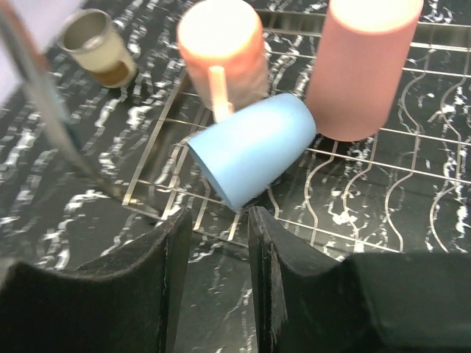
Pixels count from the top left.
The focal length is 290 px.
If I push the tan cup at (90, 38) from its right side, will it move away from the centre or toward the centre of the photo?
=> Away from the centre
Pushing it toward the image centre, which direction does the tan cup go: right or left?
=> Right
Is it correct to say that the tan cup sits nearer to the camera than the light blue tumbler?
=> No
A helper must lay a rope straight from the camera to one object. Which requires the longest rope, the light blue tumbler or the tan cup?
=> The tan cup
